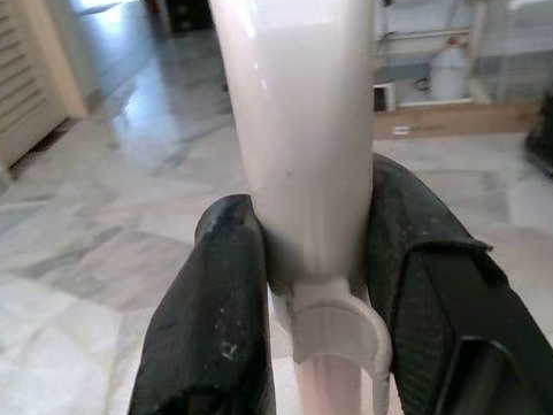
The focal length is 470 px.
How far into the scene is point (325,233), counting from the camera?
77 mm.
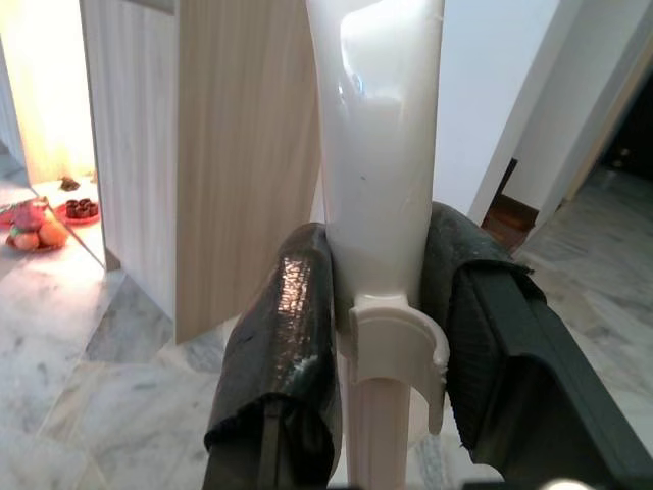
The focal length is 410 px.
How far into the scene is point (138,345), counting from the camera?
1043 mm.
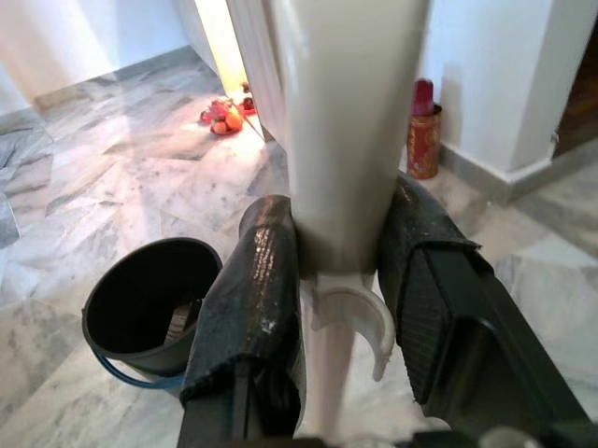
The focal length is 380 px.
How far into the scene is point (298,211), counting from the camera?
80 mm.
